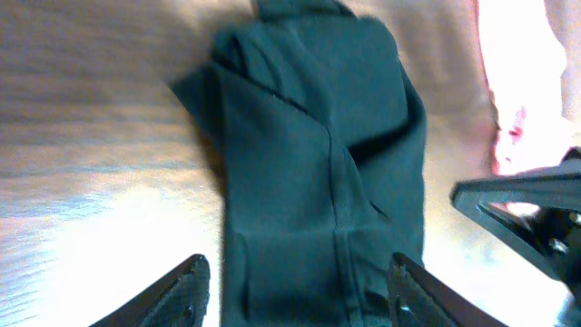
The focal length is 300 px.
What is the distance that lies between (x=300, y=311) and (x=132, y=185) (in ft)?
0.403

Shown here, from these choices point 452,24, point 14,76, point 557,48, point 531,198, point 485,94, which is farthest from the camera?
point 557,48

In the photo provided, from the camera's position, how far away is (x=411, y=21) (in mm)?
314

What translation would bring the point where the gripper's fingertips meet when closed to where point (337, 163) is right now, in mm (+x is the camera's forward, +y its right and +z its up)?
(74, 26, 34)

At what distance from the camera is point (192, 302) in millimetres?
81

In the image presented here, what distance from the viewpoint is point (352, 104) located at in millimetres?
186

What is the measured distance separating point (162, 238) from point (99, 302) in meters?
0.043

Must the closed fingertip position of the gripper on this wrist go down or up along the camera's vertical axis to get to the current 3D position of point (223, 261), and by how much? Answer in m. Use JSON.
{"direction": "down", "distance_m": 0.029}

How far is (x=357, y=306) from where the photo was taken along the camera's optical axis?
0.175 metres

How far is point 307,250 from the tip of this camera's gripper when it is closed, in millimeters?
89

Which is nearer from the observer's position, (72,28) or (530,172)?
(72,28)

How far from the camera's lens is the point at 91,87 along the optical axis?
0.150 metres

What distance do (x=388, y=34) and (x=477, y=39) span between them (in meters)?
0.294

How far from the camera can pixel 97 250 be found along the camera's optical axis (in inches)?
5.98

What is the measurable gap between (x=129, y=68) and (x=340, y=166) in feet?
0.423

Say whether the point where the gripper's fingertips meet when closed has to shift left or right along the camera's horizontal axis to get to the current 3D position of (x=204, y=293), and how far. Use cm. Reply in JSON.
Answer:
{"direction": "left", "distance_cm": 2.7}

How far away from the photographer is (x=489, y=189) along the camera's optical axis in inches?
7.25

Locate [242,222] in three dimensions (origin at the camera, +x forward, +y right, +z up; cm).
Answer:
(16.8, -2.9, -3.3)

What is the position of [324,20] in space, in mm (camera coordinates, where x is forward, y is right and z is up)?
(183, 20, 89)

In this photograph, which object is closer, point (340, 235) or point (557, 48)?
point (340, 235)

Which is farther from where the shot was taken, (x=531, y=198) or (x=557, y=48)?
(x=557, y=48)

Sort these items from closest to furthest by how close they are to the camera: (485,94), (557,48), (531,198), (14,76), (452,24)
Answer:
(14,76), (531,198), (452,24), (485,94), (557,48)

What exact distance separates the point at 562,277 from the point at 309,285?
15.6 centimetres

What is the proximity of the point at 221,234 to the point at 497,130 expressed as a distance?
0.448m

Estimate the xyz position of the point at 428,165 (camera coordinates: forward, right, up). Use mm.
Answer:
(333, 153, -2)

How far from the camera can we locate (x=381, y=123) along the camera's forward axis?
7.74 inches

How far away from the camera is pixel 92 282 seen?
0.151m
